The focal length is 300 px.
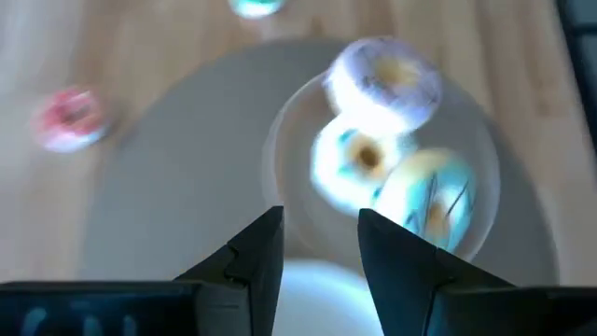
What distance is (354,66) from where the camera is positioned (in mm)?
221

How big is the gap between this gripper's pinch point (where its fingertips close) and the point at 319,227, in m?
0.13

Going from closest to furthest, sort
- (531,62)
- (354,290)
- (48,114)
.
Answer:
(354,290), (48,114), (531,62)

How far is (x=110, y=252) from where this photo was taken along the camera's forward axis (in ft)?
0.75

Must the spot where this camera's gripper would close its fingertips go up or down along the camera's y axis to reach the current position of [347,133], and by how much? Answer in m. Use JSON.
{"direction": "up", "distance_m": 0.048}

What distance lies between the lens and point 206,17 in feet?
0.99

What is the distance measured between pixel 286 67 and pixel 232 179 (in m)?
0.12

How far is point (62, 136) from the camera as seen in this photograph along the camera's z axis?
23.9 cm

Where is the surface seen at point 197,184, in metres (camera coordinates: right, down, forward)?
(-0.086, 0.011, 0.251)

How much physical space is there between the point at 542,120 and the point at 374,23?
7.78 inches

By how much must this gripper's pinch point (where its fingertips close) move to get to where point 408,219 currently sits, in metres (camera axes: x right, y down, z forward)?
(0.060, 0.012, 0.087)

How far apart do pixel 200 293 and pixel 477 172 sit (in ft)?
0.97

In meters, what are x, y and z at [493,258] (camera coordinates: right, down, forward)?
(0.163, 0.073, 0.253)

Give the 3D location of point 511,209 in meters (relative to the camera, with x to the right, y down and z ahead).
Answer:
(0.189, 0.034, 0.268)

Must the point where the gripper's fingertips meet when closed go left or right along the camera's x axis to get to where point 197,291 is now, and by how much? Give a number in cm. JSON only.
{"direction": "left", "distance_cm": 2.2}

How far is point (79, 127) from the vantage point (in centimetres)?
24.2

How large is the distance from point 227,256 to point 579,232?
33.5 centimetres

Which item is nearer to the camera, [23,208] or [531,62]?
[23,208]

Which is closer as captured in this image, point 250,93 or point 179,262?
point 179,262

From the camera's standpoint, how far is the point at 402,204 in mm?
196

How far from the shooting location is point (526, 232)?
26.3cm

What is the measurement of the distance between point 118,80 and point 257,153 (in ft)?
0.48

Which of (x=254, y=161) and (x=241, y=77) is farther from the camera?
(x=241, y=77)

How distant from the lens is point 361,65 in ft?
0.73

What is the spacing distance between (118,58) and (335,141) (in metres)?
0.22

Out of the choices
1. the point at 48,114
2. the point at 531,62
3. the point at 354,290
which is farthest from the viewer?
the point at 531,62

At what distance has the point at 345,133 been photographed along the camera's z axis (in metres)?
0.23
